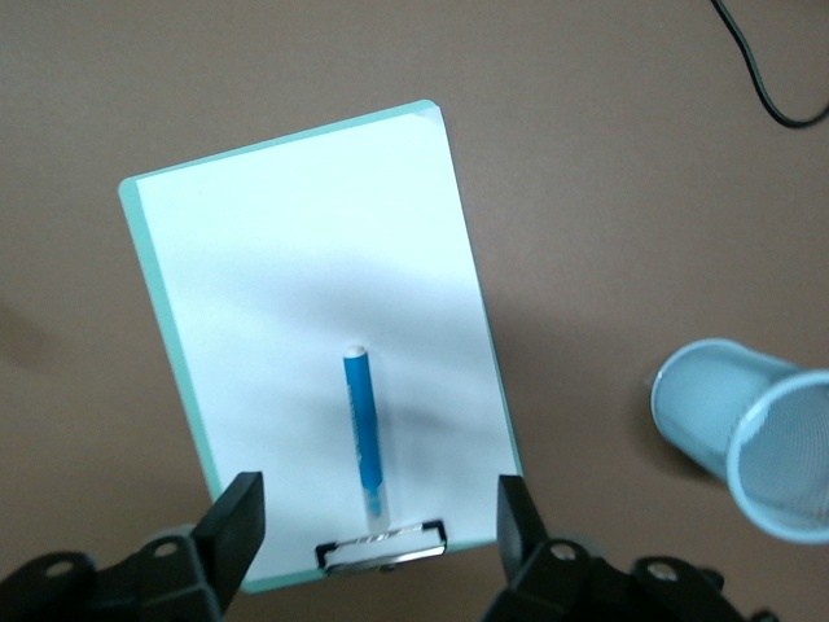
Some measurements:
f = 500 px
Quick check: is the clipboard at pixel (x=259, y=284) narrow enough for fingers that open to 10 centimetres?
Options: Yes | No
No
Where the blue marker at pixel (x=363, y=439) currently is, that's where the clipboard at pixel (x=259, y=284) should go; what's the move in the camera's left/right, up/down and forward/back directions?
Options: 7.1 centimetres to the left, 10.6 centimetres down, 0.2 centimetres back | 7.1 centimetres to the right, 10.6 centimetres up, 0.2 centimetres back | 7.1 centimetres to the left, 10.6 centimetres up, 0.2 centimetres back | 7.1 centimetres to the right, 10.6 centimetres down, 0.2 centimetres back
7.1 centimetres to the right, 10.6 centimetres down, 0.2 centimetres back
